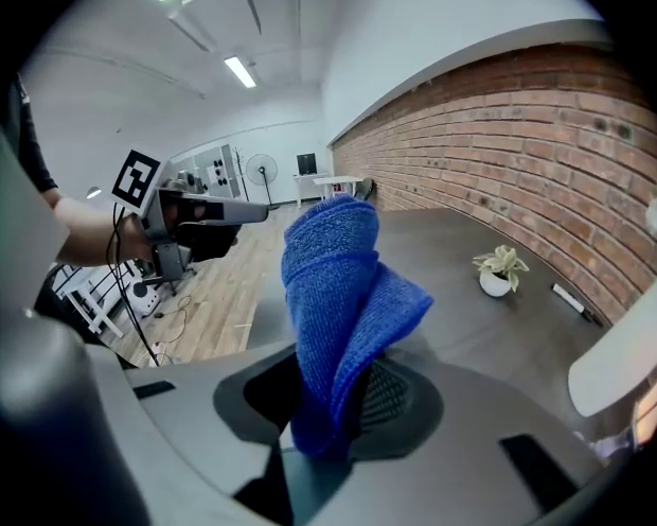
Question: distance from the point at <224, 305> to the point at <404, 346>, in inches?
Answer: 61.4 inches

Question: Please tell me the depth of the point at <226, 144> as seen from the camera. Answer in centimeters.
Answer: 310.9 centimeters

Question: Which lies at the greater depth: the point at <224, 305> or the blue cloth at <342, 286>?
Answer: The point at <224, 305>

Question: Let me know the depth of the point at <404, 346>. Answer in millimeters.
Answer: 180 millimeters

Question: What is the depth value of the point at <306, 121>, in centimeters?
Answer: 301.9 centimeters

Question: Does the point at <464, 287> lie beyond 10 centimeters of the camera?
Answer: Yes

